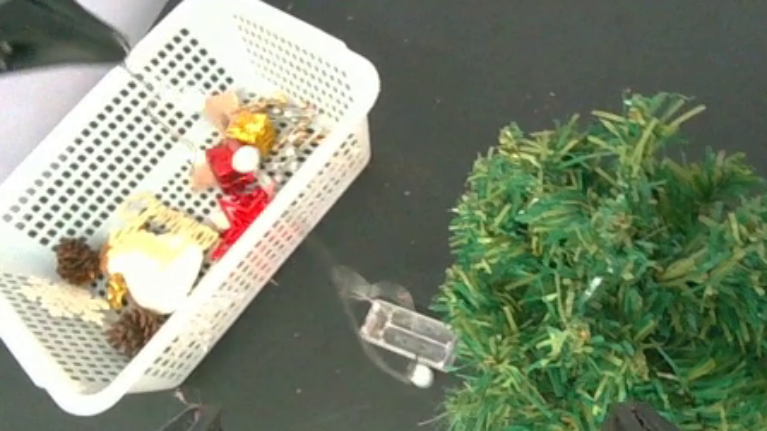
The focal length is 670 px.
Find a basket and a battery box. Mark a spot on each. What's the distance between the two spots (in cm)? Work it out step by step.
Basket: pixel (353, 76), depth ~ 55.0 cm
Battery box: pixel (408, 334), depth ~ 53.0 cm
Gap in the image plane ~ 21.2 cm
Depth gap = 55.0 - 53.0 = 2.0 cm
Straight-line distance = sqrt(gap in the image plane**2 + depth gap**2) = sqrt(21.2**2 + 2.0**2) = 21.3 cm
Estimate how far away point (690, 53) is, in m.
0.572
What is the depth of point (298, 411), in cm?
53.3
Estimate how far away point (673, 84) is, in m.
0.563
